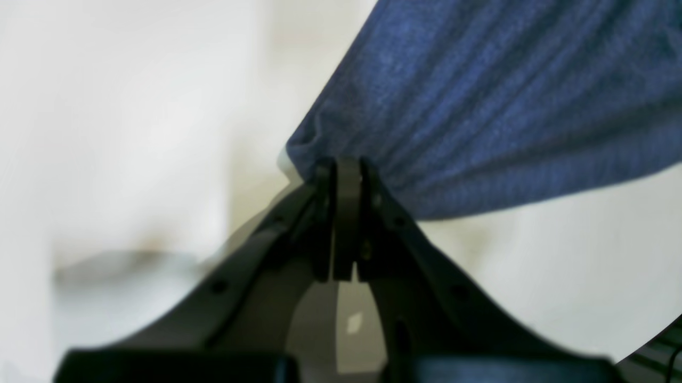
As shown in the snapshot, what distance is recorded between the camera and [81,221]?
4.04 inches

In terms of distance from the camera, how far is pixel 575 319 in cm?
17.9

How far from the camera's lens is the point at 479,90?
13.5 centimetres

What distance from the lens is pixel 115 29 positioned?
3.81 inches

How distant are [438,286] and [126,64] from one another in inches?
4.81

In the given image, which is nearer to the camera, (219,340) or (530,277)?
(219,340)

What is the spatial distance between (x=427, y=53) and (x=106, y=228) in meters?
0.145

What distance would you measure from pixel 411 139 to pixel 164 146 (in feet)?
0.328

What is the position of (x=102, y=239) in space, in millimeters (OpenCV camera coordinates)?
(-90, 17, 105)

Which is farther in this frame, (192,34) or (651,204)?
(651,204)

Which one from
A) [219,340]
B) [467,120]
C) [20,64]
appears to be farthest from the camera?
[467,120]

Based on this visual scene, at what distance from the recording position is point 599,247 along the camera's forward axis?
17.5 cm

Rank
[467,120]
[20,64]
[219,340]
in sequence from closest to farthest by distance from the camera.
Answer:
[219,340] < [20,64] < [467,120]

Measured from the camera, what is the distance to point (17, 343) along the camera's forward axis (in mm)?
102

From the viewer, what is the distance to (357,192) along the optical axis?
9.8 centimetres

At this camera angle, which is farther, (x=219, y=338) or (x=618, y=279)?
(x=618, y=279)

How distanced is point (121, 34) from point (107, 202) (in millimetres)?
59

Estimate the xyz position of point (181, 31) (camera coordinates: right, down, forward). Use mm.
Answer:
(-59, -58, 102)

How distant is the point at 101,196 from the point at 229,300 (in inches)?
3.19

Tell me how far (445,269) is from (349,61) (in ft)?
0.317

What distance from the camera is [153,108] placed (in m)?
0.104

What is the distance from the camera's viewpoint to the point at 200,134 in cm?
10.9

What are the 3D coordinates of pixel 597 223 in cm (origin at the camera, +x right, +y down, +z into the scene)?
(15.0, 1.7, 17.1)
